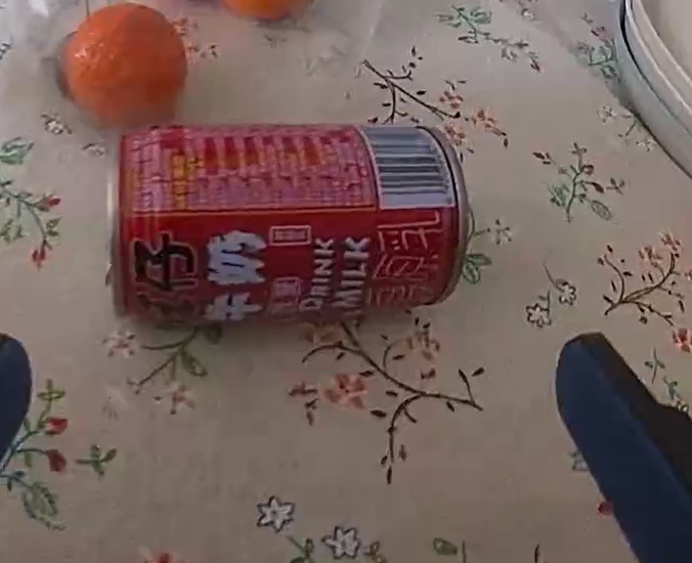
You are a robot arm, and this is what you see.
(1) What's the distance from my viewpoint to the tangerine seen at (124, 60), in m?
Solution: 0.179 m
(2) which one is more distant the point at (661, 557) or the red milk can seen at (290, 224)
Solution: The red milk can seen at (290, 224)
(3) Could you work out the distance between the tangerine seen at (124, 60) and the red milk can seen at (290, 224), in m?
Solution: 0.088 m
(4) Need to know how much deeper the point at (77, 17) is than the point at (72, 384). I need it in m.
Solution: 0.034 m
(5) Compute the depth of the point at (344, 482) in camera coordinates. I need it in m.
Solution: 0.158 m
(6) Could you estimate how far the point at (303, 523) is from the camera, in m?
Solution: 0.150 m
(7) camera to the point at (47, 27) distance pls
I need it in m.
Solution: 0.193 m
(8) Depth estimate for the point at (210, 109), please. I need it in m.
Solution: 0.212 m
